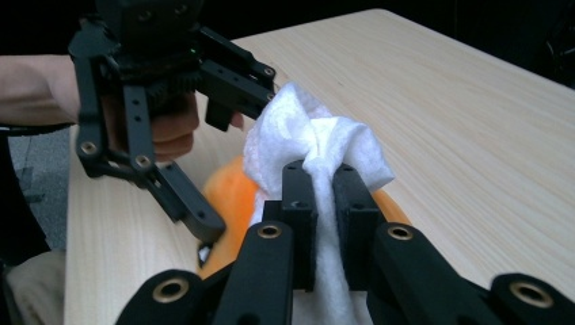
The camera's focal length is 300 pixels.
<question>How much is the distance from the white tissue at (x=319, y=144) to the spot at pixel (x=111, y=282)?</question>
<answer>8.4 inches</answer>
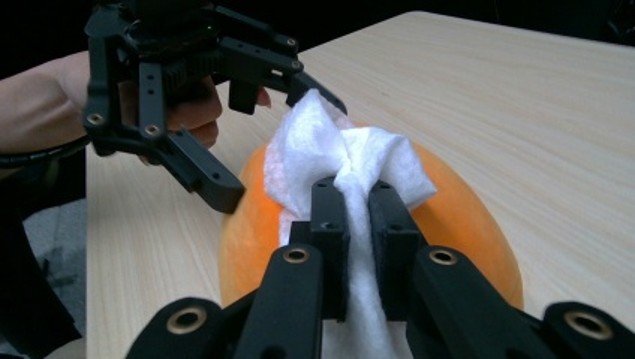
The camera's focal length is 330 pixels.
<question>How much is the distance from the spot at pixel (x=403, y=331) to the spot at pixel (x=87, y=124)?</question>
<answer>5.8 inches</answer>
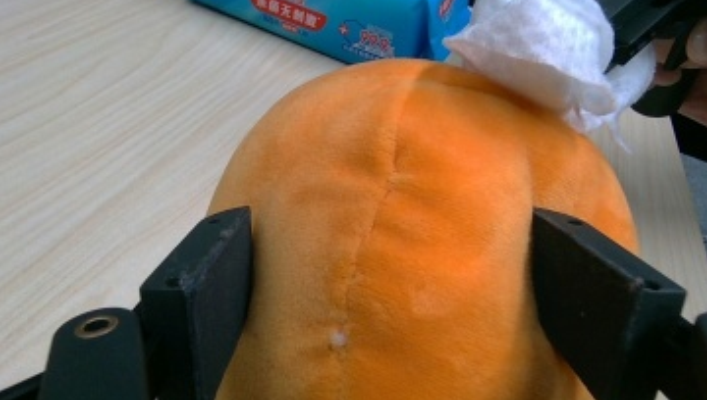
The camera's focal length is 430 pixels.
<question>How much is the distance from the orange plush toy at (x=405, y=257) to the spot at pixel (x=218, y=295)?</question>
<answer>1.3 inches</answer>
